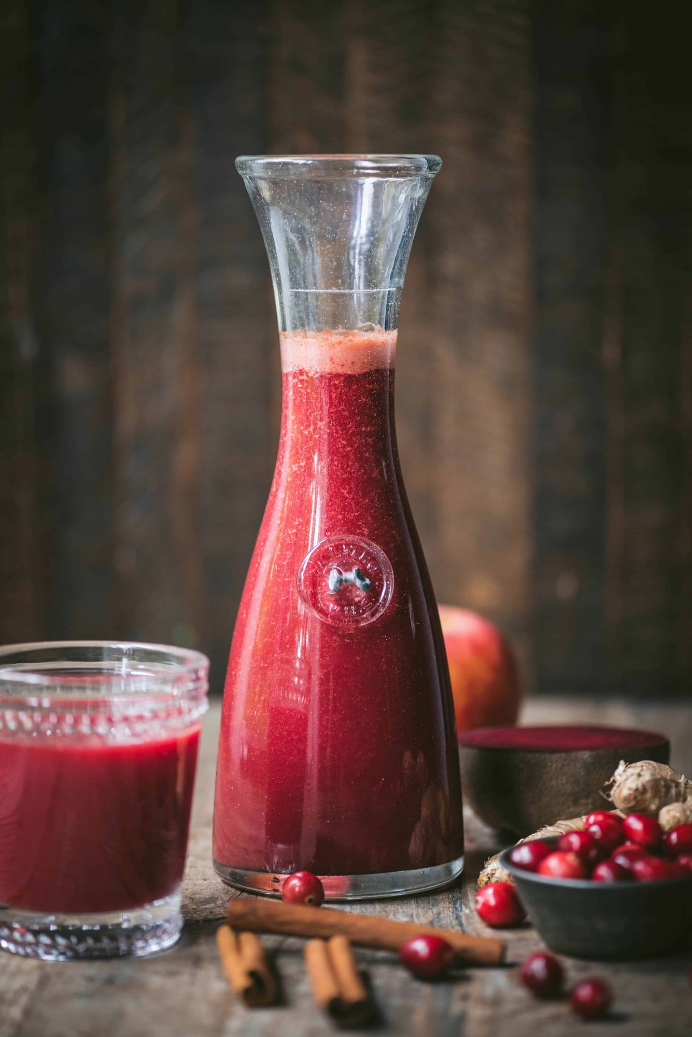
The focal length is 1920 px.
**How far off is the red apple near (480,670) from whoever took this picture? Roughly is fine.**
~35 inches

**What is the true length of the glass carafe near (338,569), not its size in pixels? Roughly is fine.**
~10 inches

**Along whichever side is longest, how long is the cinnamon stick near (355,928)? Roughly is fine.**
~3 inches

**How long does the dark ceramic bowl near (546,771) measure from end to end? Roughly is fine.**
~3 inches

